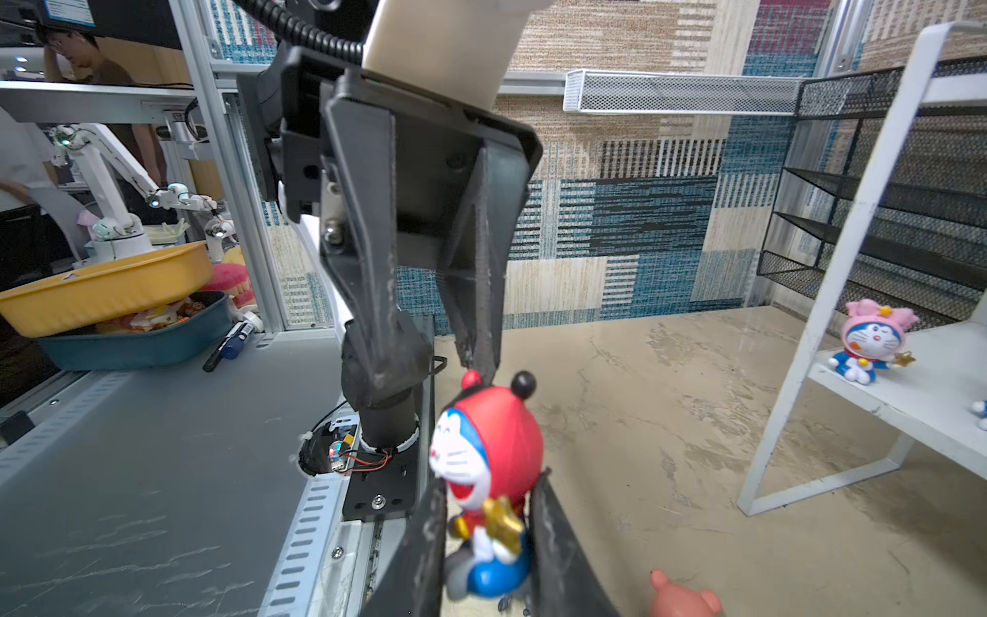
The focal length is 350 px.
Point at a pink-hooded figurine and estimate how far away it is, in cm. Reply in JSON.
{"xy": [875, 326], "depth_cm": 22.6}
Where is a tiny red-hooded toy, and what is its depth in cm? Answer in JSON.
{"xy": [488, 446], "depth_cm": 7.8}
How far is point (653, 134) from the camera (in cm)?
64.0
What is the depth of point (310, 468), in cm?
38.8
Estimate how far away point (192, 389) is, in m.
0.510
